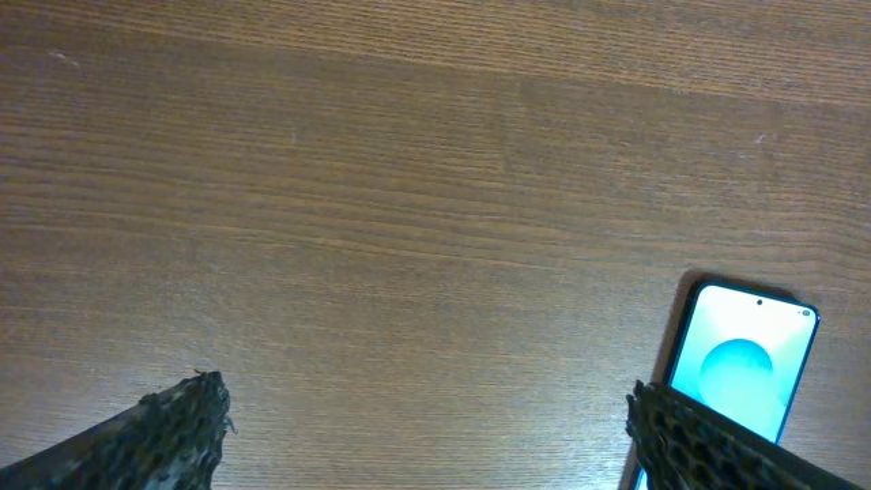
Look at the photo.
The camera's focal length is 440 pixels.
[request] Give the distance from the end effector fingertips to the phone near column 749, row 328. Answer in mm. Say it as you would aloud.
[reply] Two hundred forty-five millimetres
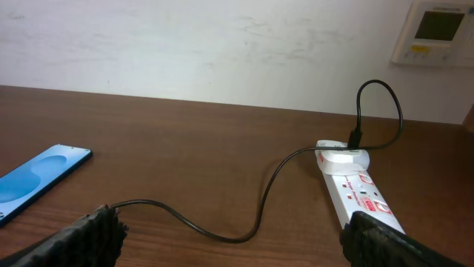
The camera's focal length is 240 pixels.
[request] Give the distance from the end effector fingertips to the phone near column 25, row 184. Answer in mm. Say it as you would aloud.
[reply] Three hundred sixty-two millimetres
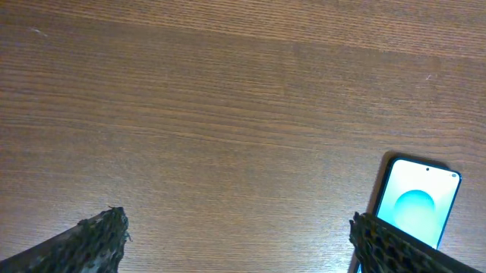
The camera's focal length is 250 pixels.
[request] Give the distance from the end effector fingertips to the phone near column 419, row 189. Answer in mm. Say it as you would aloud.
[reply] Two hundred forty-five millimetres
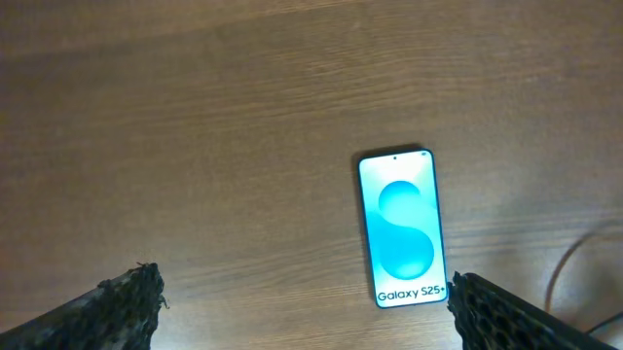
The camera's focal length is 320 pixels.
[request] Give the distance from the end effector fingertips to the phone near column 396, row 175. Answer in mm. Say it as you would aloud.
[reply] Two hundred thirty-seven millimetres
